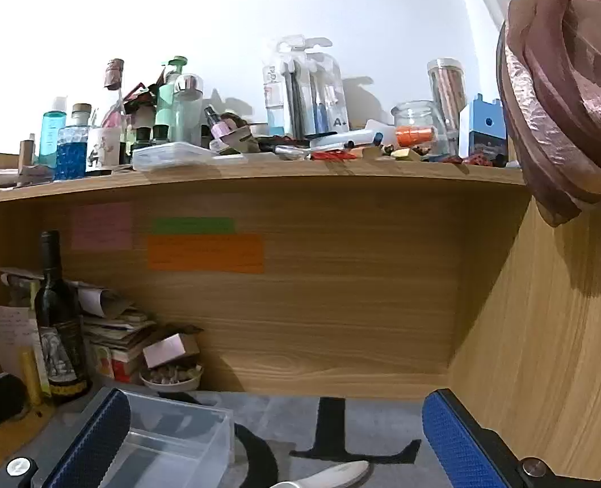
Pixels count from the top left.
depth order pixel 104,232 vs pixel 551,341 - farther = Pixel 104,232.
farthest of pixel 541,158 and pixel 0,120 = Pixel 0,120.
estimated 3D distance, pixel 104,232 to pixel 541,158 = 65.7 centimeters.
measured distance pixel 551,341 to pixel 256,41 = 61.8 centimeters.
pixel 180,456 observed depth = 36.3 centimeters.
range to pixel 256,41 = 55.2 centimeters.
